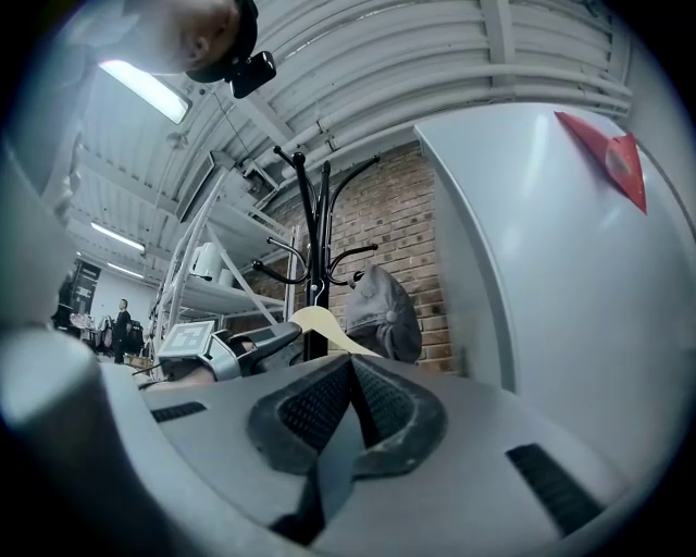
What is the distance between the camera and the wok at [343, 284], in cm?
Wok not found
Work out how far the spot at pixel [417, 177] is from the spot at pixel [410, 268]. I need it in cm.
59.1
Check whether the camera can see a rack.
Yes
